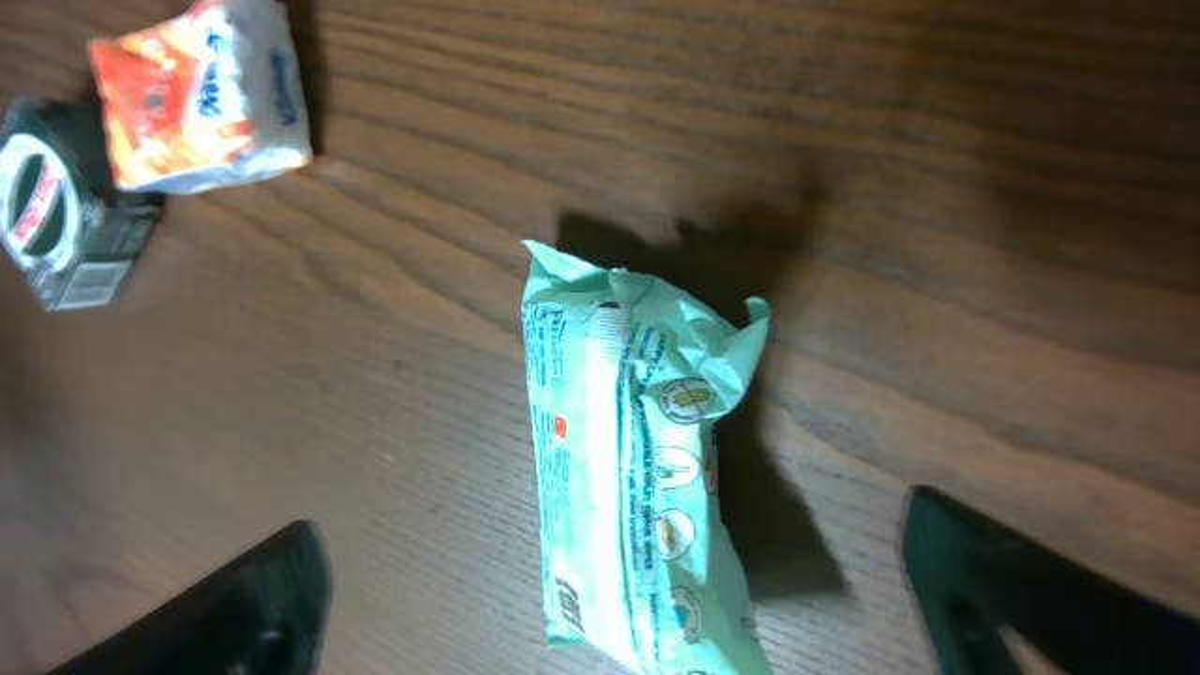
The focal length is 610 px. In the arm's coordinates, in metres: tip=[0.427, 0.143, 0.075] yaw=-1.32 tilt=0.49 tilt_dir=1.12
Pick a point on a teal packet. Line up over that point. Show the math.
Teal packet: at (640, 362)
Going straight down, the gripper lands at: (669, 469)
Error right in the image ~ -0.007 m
Error up in the image ~ 0.024 m
Image right, in the arm's axes = (cos(yaw), sin(yaw)) = (cos(-1.32), sin(-1.32)) = (0.248, -0.969)
Image up, in the arm's axes = (-sin(yaw), cos(yaw)) = (0.969, 0.248)
Move = error right * image right + error up * image up = -0.007 * (0.248, -0.969) + 0.024 * (0.969, 0.248) = (0.022, 0.013) m
New position = tip + move = (0.427, 0.143) + (0.022, 0.013) = (0.449, 0.156) m
Length of the move = sqrt(0.022**2 + 0.013**2) = 0.026 m
Lined up already (within 0.02 m)? 0.026 >= 0.02, so no
